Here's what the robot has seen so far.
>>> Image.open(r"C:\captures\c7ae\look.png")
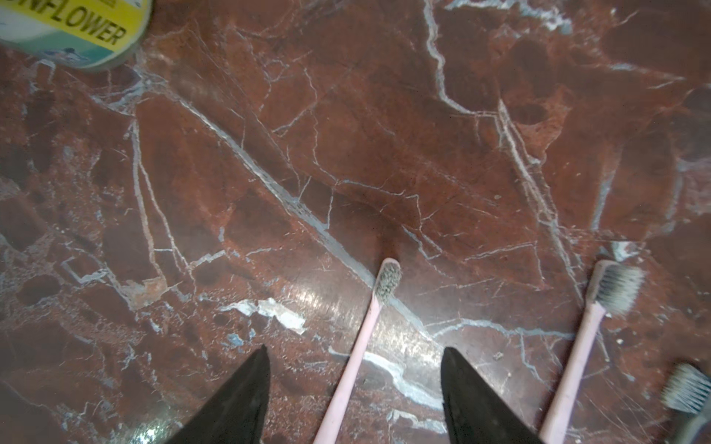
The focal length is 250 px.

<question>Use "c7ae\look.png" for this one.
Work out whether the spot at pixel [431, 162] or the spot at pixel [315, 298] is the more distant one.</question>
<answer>spot at pixel [315, 298]</answer>
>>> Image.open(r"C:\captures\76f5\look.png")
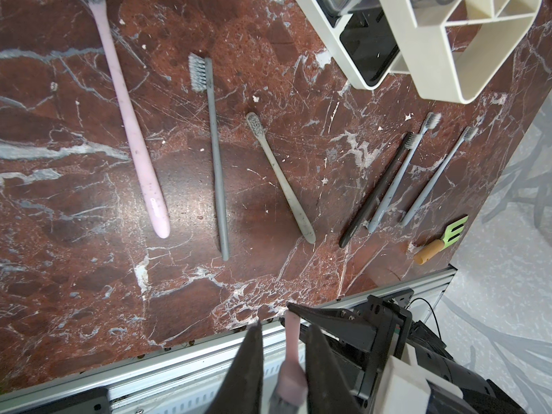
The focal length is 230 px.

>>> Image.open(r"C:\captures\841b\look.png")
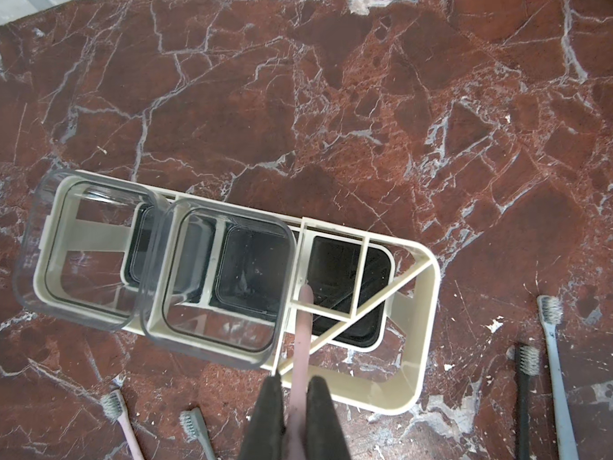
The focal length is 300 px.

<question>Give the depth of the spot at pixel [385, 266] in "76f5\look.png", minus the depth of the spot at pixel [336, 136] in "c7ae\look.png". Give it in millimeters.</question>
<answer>331</answer>
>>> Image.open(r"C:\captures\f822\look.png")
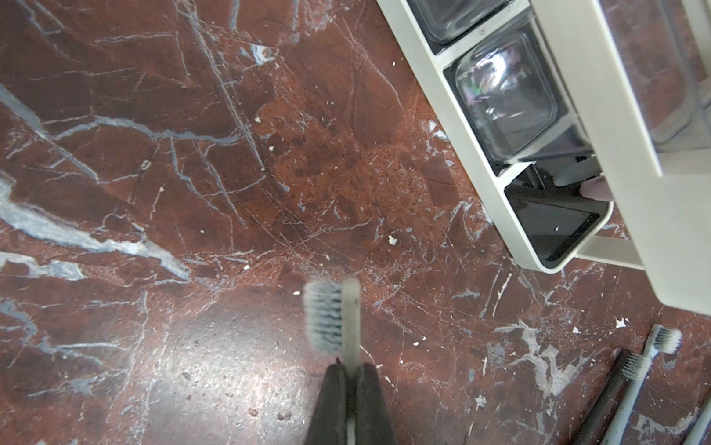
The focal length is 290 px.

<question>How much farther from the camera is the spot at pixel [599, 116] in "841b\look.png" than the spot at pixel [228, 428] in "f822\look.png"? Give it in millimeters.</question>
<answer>102</answer>
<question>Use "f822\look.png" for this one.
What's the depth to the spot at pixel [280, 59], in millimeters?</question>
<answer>158</answer>
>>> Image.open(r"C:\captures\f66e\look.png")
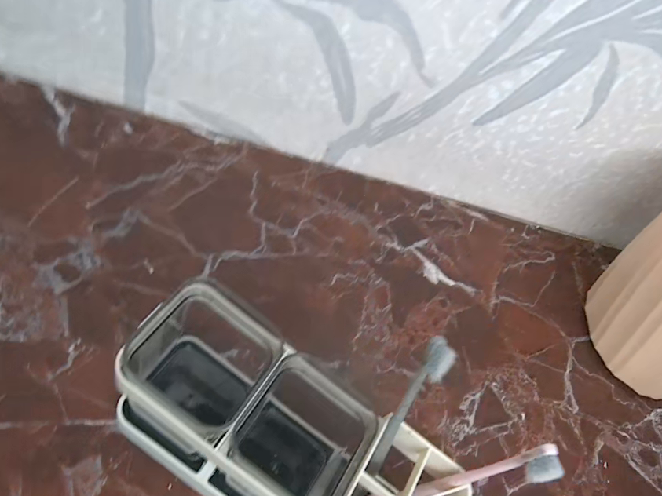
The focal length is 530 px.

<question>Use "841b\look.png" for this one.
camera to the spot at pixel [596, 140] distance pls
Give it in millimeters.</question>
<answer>264</answer>
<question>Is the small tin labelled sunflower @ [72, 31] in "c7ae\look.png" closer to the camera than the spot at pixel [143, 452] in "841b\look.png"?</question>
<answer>yes</answer>
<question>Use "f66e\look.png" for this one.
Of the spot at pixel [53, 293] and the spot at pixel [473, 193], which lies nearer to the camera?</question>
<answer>spot at pixel [53, 293]</answer>
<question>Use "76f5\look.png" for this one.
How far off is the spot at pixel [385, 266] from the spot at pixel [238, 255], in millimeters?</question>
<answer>326</answer>
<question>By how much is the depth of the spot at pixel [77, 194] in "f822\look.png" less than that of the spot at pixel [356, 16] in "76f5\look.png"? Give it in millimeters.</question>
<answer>65</answer>
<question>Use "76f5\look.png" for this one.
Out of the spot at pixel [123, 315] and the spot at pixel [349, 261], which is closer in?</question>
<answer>spot at pixel [123, 315]</answer>
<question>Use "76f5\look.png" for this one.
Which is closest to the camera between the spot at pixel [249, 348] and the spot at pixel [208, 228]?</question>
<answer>spot at pixel [249, 348]</answer>
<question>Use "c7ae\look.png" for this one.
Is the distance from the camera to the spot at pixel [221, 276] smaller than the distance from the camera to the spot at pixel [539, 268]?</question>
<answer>no</answer>
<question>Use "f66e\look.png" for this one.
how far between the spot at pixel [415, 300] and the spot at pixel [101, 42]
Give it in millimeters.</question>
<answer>367</answer>
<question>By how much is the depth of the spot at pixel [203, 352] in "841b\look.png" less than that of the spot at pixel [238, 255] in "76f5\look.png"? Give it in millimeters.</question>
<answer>109</answer>
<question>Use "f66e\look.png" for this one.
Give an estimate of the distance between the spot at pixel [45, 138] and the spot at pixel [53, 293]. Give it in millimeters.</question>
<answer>144</answer>
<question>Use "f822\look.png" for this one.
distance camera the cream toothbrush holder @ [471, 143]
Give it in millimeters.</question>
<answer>178</answer>
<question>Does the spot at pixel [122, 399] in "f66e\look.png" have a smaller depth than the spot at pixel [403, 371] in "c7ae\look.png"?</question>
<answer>no</answer>
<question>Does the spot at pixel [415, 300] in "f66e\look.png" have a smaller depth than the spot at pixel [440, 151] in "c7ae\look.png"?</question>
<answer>no</answer>
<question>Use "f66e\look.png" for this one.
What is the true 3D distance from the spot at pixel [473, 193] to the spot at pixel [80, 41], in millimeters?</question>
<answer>437</answer>
